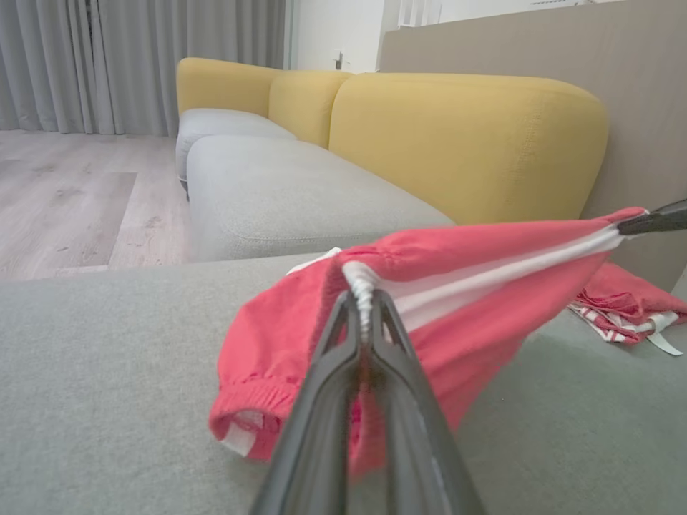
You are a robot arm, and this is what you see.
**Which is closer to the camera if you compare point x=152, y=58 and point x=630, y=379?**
Point x=630, y=379

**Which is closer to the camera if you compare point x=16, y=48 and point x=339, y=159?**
Point x=339, y=159

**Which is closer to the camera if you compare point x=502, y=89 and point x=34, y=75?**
Point x=502, y=89

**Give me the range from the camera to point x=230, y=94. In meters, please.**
2.55 m

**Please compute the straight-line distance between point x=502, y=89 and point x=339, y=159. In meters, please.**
0.60 m

